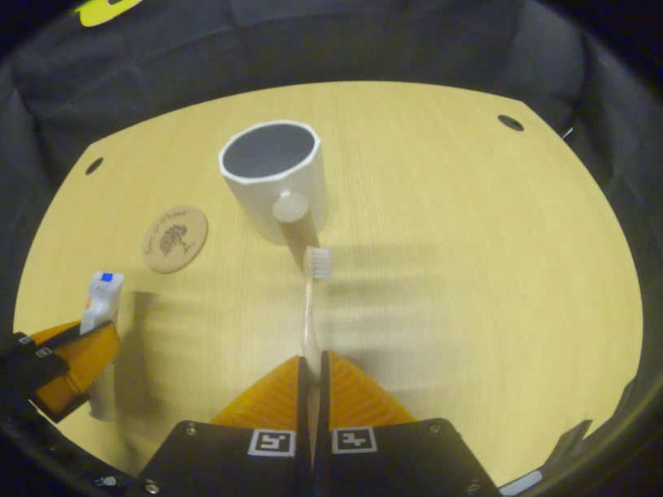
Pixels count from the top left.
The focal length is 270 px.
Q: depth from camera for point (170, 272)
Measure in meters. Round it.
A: About 0.24m.
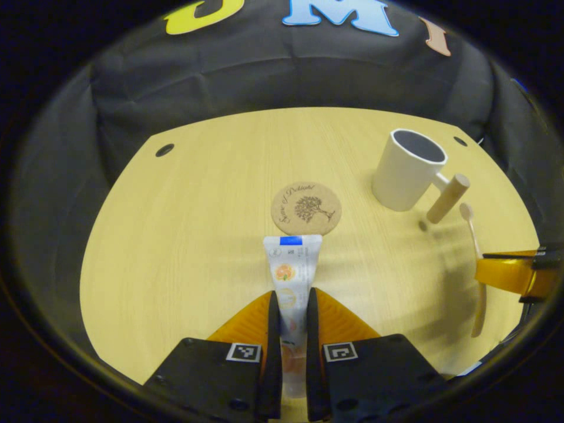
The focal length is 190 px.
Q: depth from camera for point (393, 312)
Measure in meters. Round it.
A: About 0.16m.
